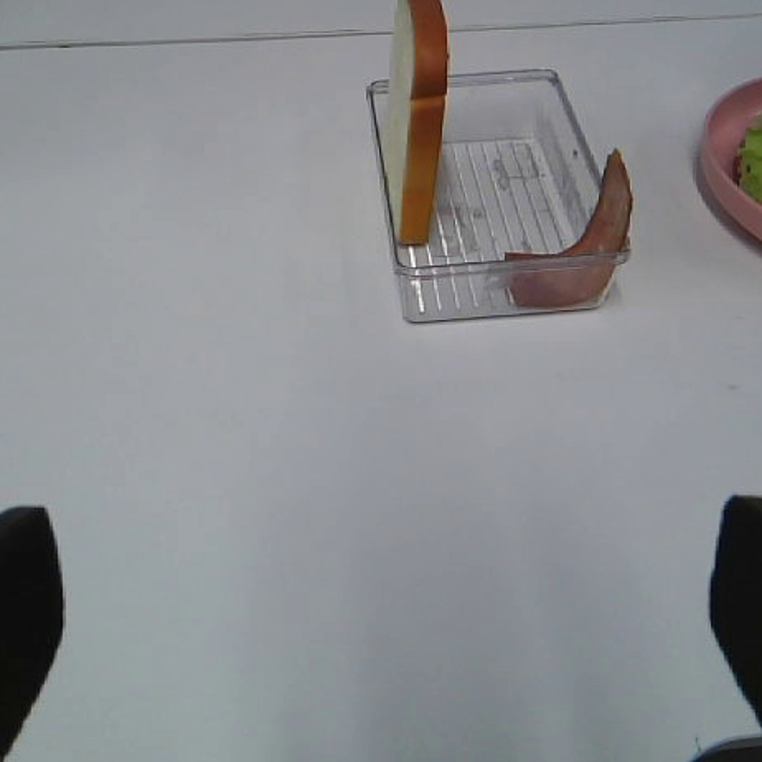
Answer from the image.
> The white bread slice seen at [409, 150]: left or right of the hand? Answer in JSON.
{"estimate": "right"}
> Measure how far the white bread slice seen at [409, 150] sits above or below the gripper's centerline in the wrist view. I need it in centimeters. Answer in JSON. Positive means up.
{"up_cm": 1.0}
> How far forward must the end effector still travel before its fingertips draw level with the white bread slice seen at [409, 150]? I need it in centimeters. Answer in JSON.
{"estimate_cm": 38.0}
